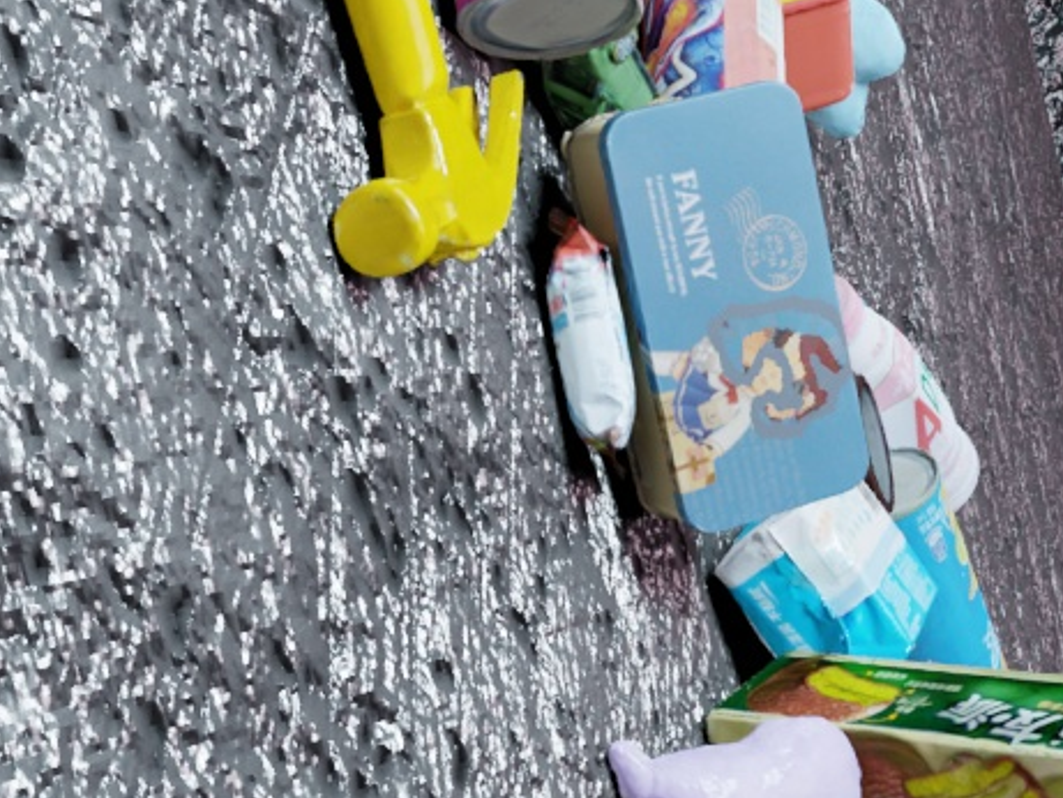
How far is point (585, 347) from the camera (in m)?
0.797
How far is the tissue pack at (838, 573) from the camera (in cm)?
99.3
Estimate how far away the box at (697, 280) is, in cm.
84.5
